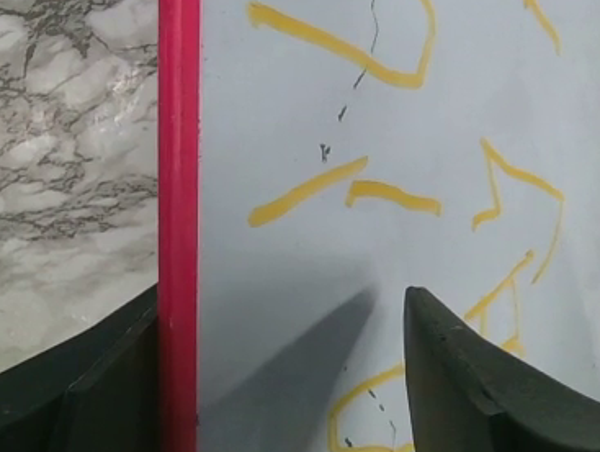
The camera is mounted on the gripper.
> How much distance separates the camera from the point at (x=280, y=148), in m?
0.123 meters
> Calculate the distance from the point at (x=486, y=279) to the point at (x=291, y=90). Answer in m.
0.103 meters
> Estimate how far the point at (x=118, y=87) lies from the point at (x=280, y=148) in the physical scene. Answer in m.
0.192 meters
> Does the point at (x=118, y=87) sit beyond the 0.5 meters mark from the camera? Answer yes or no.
no
